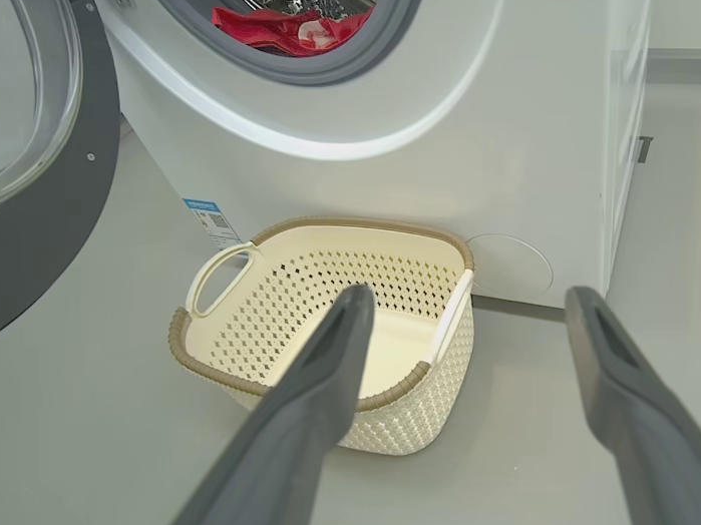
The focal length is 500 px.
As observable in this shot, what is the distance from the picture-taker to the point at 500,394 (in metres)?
0.500

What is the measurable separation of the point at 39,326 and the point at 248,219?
1.380 ft

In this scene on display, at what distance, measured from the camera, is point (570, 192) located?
42.8 centimetres

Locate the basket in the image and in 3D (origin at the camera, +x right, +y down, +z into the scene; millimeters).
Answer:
(361,224), at (13, -43, 576)

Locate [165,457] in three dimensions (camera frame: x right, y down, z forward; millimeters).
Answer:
(-206, 221, 586)

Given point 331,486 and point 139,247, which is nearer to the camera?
point 331,486

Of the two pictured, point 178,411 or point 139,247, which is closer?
point 178,411

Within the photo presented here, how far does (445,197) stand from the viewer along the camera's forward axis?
502 mm

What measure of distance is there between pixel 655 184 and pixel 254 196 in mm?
570

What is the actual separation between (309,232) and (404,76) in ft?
0.743

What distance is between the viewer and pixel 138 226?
40.80 inches

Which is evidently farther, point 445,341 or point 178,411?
point 178,411

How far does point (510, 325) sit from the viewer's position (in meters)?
0.565

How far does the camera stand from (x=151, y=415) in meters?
0.643

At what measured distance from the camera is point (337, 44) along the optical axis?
1.587ft

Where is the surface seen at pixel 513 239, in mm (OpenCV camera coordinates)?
(169, -25, 495)

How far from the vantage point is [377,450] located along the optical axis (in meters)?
0.480

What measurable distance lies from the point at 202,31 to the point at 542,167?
372 millimetres
